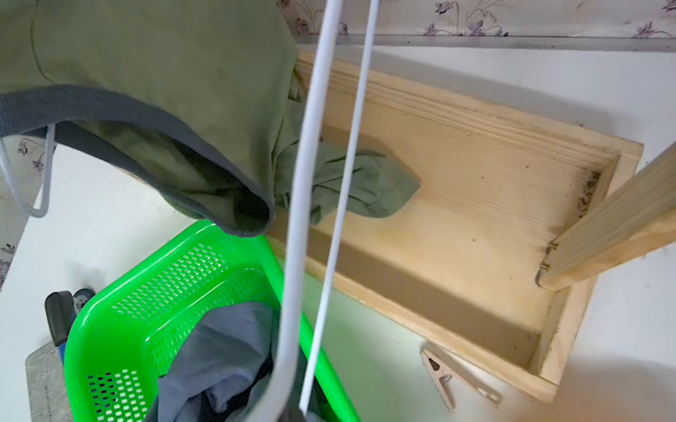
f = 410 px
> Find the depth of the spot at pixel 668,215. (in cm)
21.9 cm
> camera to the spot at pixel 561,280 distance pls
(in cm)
39.5 cm
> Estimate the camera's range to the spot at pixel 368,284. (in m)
0.479 m
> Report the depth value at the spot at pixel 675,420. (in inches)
16.2 in
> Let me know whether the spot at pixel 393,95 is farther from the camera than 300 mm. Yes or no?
yes
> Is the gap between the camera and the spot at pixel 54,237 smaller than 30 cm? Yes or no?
no
